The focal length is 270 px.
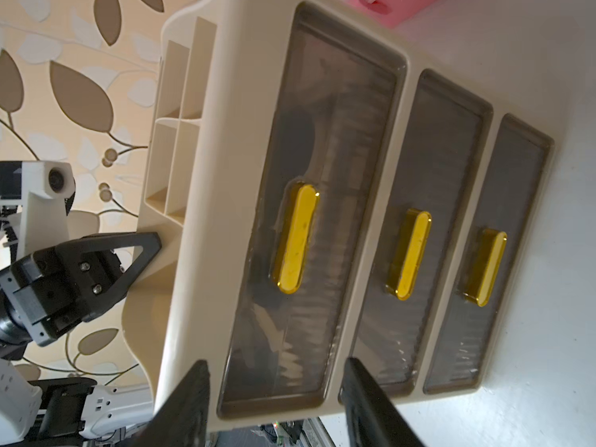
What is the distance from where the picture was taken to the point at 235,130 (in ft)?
0.371

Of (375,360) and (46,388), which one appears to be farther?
(46,388)

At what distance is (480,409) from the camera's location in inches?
9.28

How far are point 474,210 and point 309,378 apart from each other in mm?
144

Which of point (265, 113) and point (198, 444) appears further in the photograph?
point (265, 113)

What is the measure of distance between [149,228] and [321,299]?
0.200m

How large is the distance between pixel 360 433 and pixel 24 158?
808 millimetres

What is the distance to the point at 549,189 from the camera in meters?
0.218

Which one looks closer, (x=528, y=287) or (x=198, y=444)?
(x=198, y=444)

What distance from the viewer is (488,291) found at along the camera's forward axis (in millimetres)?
201

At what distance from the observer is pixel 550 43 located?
23.1 cm

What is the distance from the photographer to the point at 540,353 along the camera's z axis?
210 mm

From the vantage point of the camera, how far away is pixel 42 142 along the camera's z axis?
55.1 cm

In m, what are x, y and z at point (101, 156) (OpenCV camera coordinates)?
(-0.483, -0.155, 0.609)

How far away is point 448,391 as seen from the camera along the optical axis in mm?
213

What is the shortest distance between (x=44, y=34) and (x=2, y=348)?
64.4 cm

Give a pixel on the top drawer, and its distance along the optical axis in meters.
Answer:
[315,197], 0.131 meters

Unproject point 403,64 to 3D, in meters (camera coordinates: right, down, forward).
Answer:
(0.052, -0.075, 0.143)
